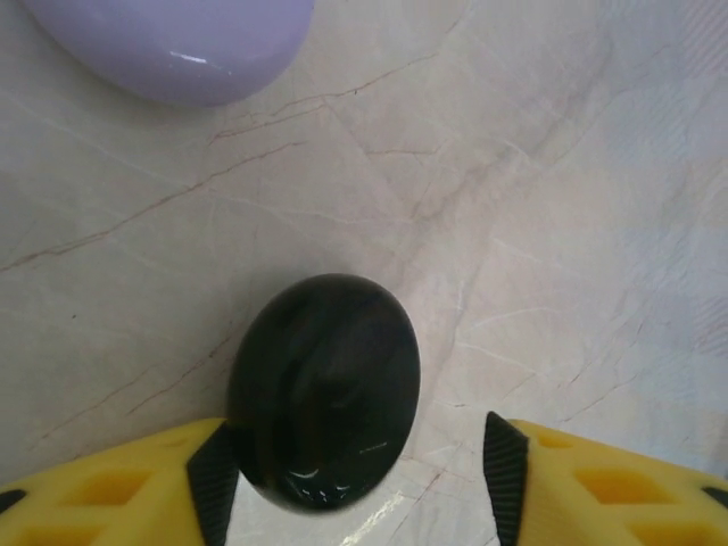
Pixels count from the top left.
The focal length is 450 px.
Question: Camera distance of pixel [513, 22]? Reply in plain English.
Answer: That's 6.0 in.

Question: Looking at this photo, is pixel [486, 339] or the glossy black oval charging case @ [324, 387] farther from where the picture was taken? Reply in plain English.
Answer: Pixel [486, 339] lies farther out.

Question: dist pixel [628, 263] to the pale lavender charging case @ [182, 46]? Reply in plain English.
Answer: I'd say 9.4 in.

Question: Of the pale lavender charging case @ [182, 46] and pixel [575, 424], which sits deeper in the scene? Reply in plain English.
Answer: Pixel [575, 424] is farther.

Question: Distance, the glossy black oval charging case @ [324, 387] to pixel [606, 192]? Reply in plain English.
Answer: Best guess: 7.5 in.

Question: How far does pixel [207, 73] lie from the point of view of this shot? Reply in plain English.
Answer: I'd say 2.9 in.

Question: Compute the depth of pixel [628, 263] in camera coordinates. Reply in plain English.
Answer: Close to 9.2 in.

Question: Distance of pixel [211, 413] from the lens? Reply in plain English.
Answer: About 3.7 in from the camera.

